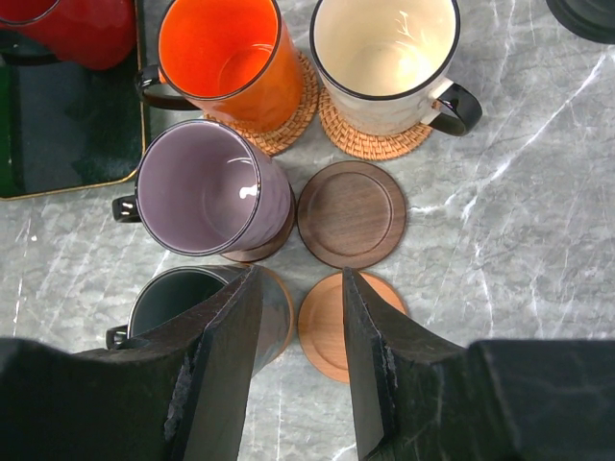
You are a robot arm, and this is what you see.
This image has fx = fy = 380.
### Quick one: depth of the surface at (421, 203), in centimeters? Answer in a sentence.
The distance between the lens and the surface at (421, 203) is 30.5 cm.

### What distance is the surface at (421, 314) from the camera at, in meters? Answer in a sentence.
From the lens, the surface at (421, 314) is about 0.300 m away.

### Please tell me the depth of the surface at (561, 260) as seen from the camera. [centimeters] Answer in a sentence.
Looking through the camera, the surface at (561, 260) is about 28.2 cm away.

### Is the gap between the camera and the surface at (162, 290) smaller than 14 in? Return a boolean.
True

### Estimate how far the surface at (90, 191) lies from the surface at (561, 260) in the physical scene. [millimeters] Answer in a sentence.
The surface at (90, 191) lies at a distance from the surface at (561, 260) of about 419 mm.

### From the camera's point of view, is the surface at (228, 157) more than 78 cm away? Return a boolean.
False

